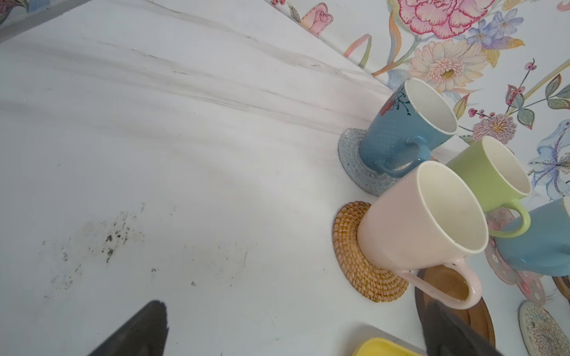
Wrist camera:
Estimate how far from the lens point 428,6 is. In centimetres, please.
45.1 centimetres
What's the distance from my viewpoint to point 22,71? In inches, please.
9.4 inches
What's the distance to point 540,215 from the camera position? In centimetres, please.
36.3 centimetres
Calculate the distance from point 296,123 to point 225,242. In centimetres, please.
17.9 centimetres
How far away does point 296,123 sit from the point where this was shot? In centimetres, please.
35.4 centimetres
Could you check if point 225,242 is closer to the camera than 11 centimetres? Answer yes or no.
no
